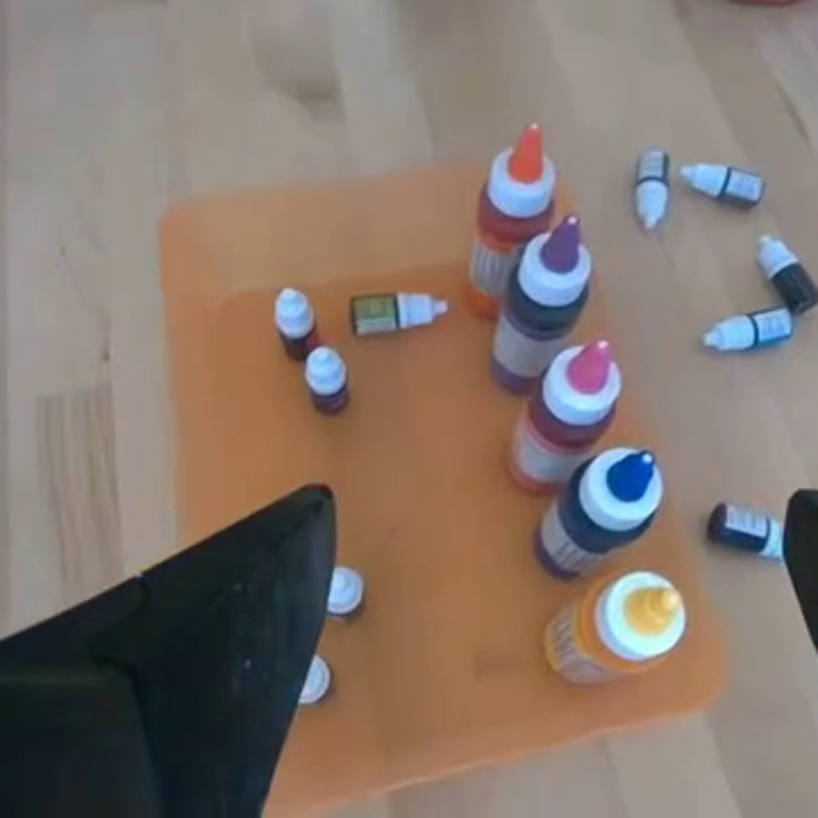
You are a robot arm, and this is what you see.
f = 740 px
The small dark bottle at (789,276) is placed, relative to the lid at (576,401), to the right in this shot.
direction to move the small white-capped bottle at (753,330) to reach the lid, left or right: left
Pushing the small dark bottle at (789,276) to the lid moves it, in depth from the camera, closer
